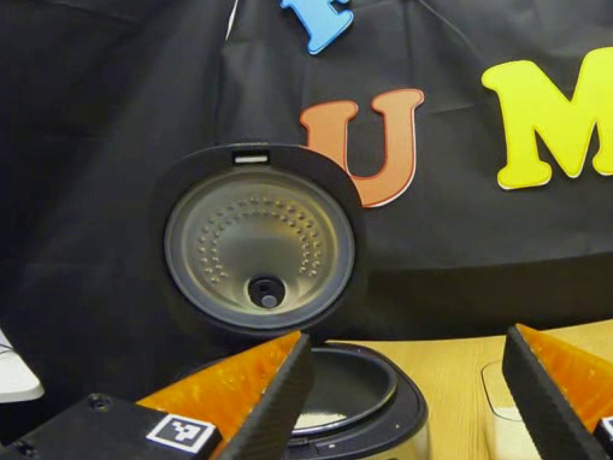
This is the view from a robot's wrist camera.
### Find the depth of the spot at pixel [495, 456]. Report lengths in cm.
28.1

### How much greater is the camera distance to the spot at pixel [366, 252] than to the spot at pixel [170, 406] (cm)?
29.0

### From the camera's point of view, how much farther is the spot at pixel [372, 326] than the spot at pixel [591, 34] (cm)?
31.4

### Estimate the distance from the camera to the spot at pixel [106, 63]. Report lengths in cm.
79.8

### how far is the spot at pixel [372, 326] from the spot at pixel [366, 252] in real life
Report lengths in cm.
46.2

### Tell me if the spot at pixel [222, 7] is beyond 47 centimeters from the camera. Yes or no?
yes

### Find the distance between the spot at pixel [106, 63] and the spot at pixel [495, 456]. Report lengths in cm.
111.4

